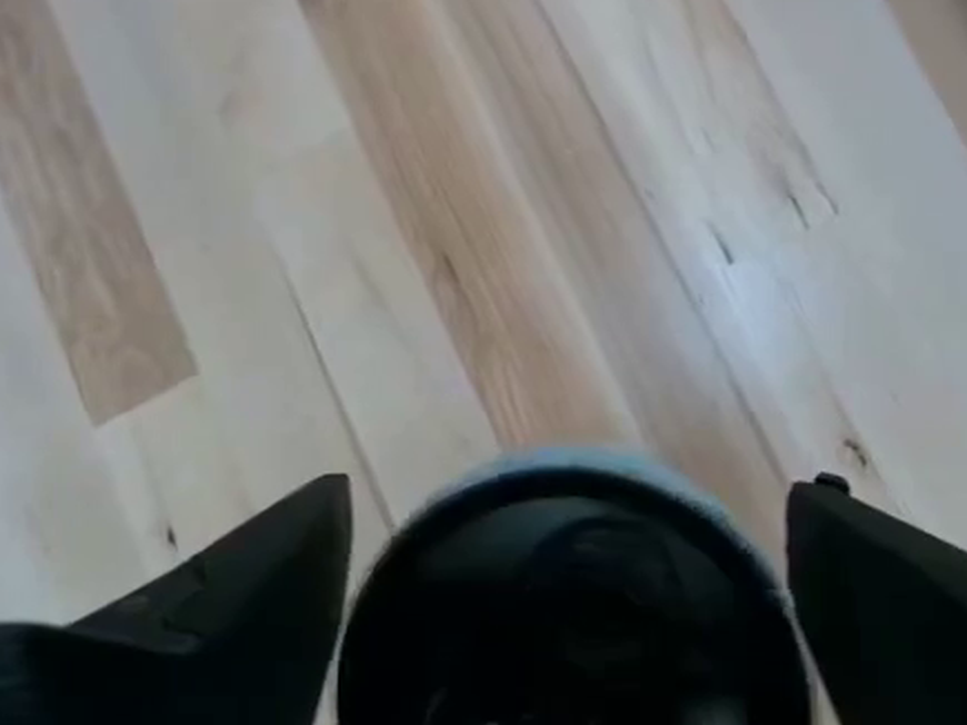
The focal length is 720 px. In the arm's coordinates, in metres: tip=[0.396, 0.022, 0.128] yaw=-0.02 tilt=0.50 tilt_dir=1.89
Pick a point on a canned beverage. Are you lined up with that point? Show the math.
Canned beverage: at (570, 619)
Where the gripper would land: (578, 512)
Error right in the picture ~ -0.001 m
Error up in the picture ~ -0.014 m
Picture right, in the arm's axes = (cos(yaw), sin(yaw)) = (cos(-0.02), sin(-0.02)) = (1.000, -0.020)
Picture up, in the arm's axes = (-sin(yaw), cos(yaw)) = (0.020, 1.000)
Move = error right * picture right + error up * picture up = -0.001 * (1.000, -0.020) + (-0.014) * (0.020, 1.000) = (-0.001, -0.014) m
Target = tip + move = (0.396, 0.022) + (-0.001, -0.014) = (0.395, 0.008) m
Distance to move = sqrt((-0.001)**2 + (-0.014)**2) = 0.014 m
Lined up (within 0.02 m)? 0.014 < 0.02, so yes
